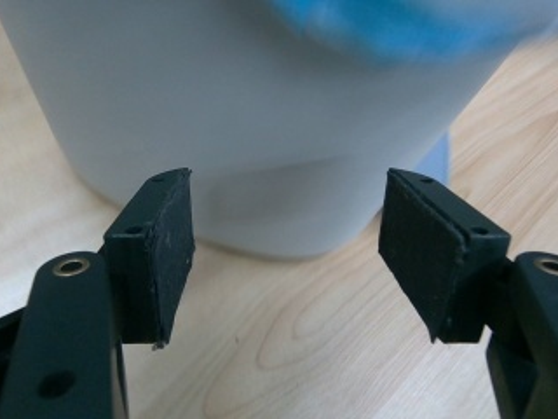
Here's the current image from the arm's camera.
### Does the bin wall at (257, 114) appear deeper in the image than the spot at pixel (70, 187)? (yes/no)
no

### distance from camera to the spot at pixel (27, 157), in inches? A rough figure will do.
It's about 8 in away.

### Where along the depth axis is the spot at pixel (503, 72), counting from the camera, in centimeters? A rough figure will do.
The camera is 35 cm from the spot at pixel (503, 72).

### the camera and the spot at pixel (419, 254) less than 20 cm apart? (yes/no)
yes

